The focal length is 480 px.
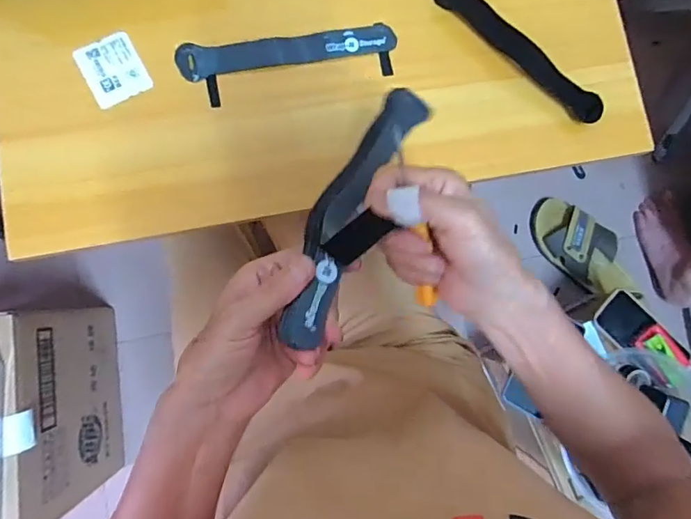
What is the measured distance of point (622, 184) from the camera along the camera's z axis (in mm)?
952

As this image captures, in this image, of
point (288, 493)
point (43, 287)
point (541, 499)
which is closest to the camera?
point (541, 499)

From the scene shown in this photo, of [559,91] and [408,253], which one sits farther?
[559,91]

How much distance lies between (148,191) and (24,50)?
0.578ft

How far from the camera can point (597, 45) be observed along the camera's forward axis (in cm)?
44.8

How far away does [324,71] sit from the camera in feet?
1.445

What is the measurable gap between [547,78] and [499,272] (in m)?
0.273

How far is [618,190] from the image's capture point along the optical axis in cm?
95.5

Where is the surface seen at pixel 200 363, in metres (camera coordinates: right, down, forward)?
(-0.078, 0.056, 0.273)

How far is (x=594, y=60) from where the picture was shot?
17.60 inches

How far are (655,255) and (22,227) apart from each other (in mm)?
1028

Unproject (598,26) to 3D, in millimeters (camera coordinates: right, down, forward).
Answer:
(256, -235, 452)

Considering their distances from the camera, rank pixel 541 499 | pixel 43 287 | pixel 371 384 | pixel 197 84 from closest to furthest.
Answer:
pixel 541 499 → pixel 371 384 → pixel 197 84 → pixel 43 287

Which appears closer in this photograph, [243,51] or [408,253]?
[408,253]

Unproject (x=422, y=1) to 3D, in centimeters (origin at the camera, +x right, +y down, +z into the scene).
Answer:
(7.9, -26.1, 46.3)

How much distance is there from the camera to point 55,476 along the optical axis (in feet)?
2.281

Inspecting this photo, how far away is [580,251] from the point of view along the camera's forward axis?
887 millimetres

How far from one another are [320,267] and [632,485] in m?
0.258

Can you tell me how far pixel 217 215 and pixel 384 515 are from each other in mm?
283

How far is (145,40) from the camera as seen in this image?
1.441 ft

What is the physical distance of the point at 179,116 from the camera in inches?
17.12

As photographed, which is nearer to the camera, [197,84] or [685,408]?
[197,84]

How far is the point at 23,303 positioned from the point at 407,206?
93.6 centimetres
